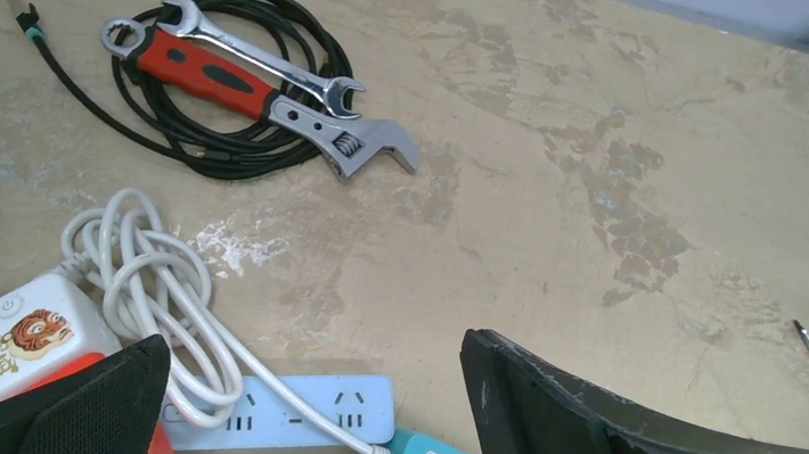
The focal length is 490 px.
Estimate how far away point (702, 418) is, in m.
0.40
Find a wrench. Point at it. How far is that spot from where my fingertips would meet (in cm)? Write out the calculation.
Where the fingertips would meet: pixel (323, 337), depth: about 14.8 cm
Wrench: pixel (195, 27), depth: about 37.1 cm
Forward = object depth - fingertip depth = 37.1 - 14.8 = 22.3 cm
Right of the fingertips: about -11.0 cm
Down from the fingertips: about -19.9 cm
Total distance = sqrt(forward^2 + right^2 + down^2) = sqrt(22.3^2 + (-11.0)^2 + (-19.9)^2) = 31.8 cm
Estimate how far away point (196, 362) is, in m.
0.32
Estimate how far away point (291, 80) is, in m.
0.39
